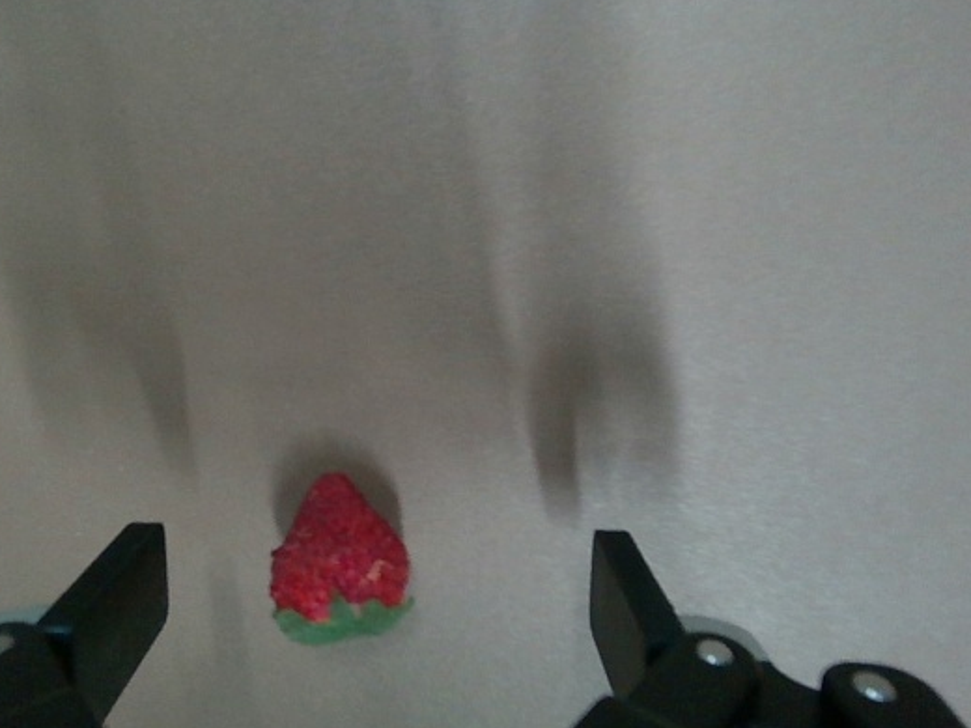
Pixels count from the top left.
In the wrist view, the vertical jog that puts the tool tip in line with the strawberry at (338, 568) is 0.6 centimetres up.
The left/right gap between the gripper fingers and the strawberry at (338, 568) measures 0.8 centimetres to the left.
